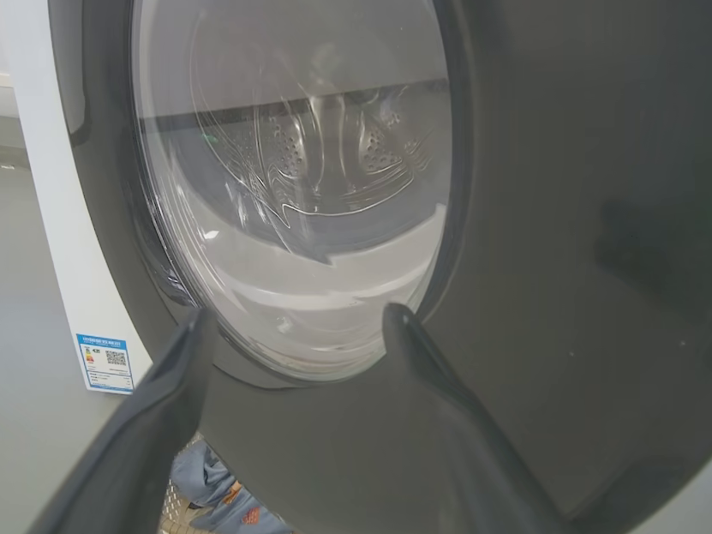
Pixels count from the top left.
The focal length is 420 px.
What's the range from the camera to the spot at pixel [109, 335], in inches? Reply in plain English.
The distance from the camera to the spot at pixel [109, 335] is 20.6 inches.
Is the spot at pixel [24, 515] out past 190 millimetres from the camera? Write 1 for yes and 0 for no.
1
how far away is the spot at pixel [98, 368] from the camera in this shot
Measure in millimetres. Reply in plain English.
Looking through the camera, the spot at pixel [98, 368] is about 556 millimetres away.
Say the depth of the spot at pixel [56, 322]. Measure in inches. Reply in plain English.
In camera coordinates, the spot at pixel [56, 322] has a depth of 27.3 inches.
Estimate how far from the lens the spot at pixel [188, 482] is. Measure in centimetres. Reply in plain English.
The spot at pixel [188, 482] appears at a camera distance of 45.7 centimetres.
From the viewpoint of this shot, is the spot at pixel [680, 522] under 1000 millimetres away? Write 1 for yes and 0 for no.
1
